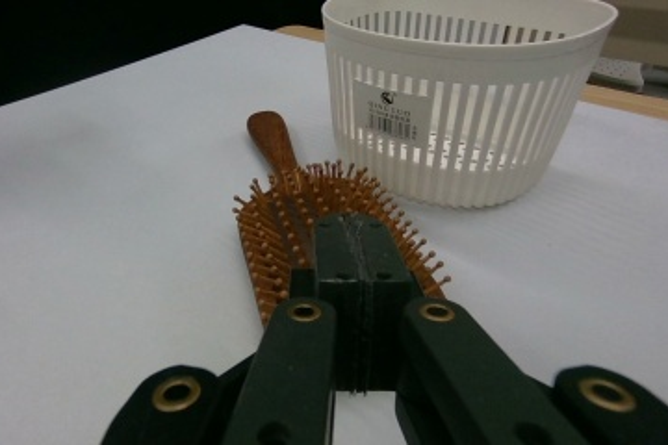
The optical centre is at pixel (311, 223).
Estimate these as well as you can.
**Compute the position of the small sticker relative to the camera in cm. Axis convention: x forward, y left, z up.**
(22.1, -4.4, 6.1)

**What translation vector, in cm, points from the camera to the brown wooden hairbrush? Axes: x forward, y left, z up.**
(22.1, -0.2, 1.8)

